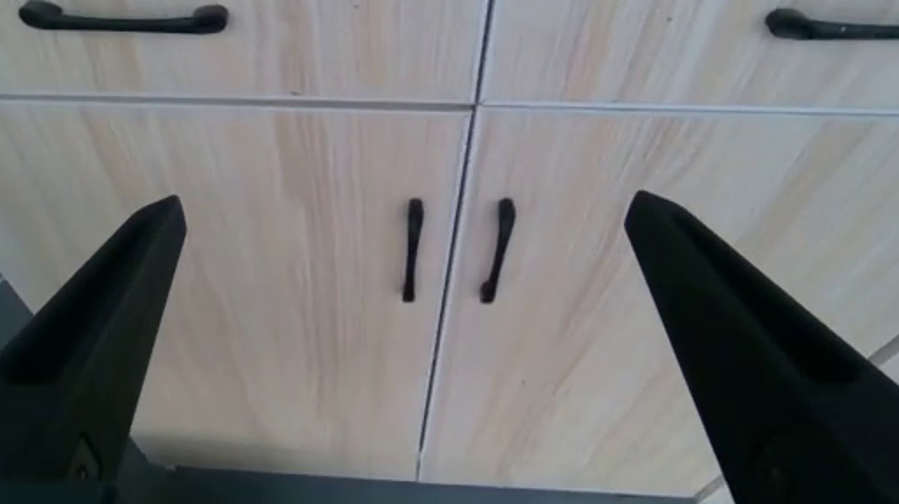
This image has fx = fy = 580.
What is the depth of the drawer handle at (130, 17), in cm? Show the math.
Physical span ~ 13.2 cm
Opposite edges: (18, 14), (226, 21)
Span in pixels = sqrt((226 - 18)**2 + (21 - 14)**2) = 208 px
Depth = focal length * physical span / span in pixels = 580 * 13.2 / 208 = 36.8 cm
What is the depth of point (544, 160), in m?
0.441
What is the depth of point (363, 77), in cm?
39.4
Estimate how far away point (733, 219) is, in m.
0.487
